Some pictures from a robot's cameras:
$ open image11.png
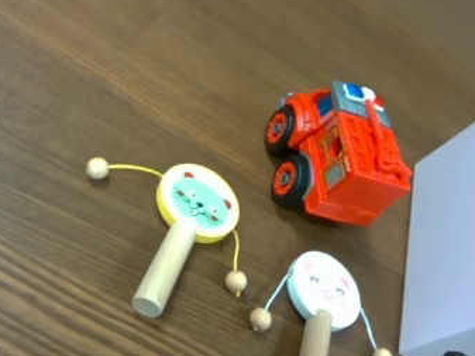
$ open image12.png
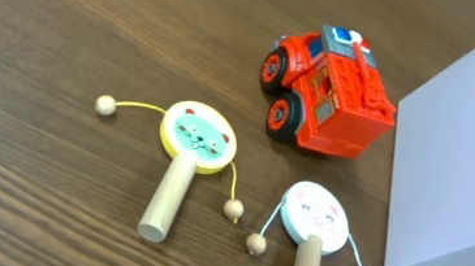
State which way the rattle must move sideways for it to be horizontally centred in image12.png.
Left

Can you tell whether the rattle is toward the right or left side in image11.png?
Right

